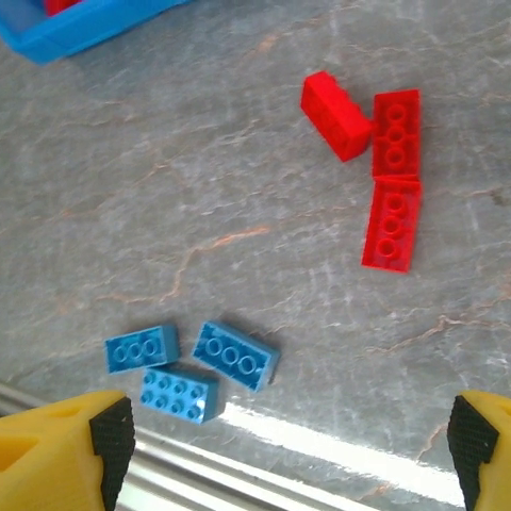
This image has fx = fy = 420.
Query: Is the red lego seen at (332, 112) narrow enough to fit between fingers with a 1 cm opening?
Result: Nope
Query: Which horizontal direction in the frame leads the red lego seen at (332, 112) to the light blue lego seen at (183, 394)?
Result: Left
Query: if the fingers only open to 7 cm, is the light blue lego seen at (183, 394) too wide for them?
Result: Nope
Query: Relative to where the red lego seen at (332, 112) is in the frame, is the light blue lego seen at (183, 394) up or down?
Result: Down
